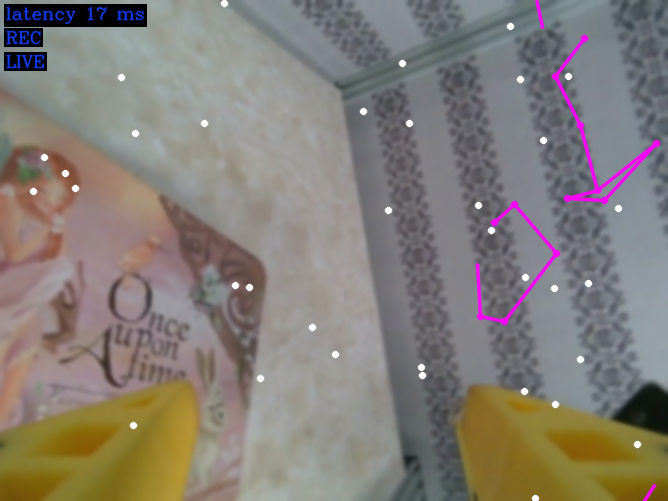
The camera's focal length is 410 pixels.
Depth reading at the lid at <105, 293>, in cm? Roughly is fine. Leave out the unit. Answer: 21
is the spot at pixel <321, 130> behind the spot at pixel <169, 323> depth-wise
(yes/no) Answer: yes
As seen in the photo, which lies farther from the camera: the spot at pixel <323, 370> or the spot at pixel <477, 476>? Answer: spot at pixel <323, 370>
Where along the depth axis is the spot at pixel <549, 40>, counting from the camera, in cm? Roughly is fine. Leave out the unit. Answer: 67
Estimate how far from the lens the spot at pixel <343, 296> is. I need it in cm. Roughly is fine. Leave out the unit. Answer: 63
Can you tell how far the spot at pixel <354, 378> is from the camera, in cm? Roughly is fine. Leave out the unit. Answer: 61
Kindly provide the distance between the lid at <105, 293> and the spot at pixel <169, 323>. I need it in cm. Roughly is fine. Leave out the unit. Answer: 4
